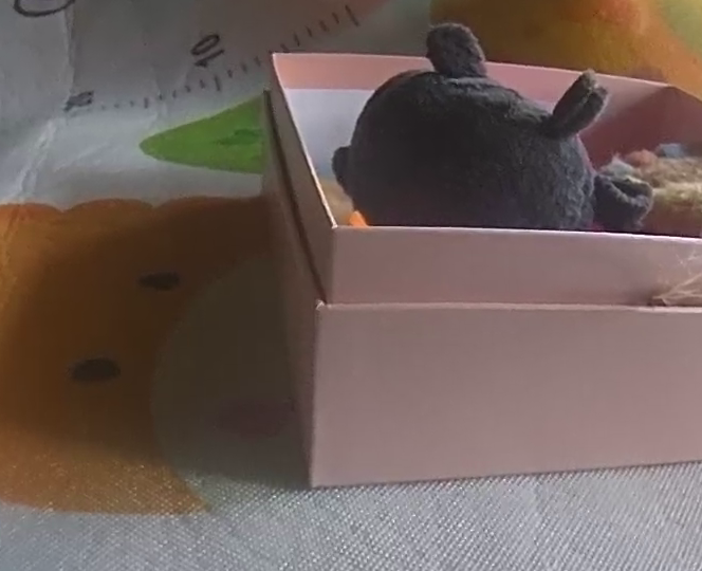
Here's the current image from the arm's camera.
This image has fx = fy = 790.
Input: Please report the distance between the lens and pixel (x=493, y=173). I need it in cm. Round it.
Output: 20 cm
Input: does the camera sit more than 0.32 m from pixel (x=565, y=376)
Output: no
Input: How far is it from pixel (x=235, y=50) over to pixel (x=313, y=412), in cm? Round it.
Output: 40 cm
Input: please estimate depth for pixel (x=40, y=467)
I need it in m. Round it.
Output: 0.17 m
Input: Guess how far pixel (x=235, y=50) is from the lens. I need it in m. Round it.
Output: 0.51 m
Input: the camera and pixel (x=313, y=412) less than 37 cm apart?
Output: yes
